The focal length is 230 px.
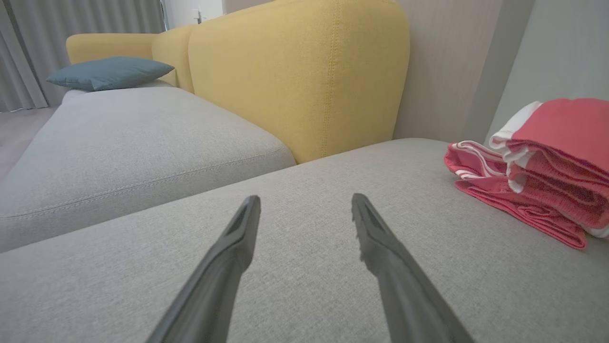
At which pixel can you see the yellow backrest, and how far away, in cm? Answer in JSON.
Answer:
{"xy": [295, 71], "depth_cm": 54.7}

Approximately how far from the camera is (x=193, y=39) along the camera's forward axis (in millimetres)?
1126

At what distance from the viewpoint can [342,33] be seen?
465 millimetres

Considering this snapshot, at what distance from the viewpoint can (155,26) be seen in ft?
8.89

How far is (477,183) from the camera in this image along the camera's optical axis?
285mm

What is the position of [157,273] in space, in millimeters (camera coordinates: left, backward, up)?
(114, -177, -72)

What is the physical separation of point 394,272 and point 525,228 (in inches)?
10.73

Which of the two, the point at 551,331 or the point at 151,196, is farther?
the point at 151,196

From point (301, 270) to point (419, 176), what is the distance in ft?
0.78

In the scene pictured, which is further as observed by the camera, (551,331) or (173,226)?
(173,226)

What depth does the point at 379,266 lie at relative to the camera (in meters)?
0.08

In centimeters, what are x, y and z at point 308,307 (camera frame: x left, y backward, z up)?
(-0.3, -15.4, -8.4)

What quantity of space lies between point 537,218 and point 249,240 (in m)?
0.31

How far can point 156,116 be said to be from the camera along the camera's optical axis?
2.046 feet

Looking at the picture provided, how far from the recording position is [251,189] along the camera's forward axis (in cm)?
30.7

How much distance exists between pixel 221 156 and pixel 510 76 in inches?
32.98

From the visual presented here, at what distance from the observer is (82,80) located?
42.82 inches

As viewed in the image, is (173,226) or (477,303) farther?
(173,226)
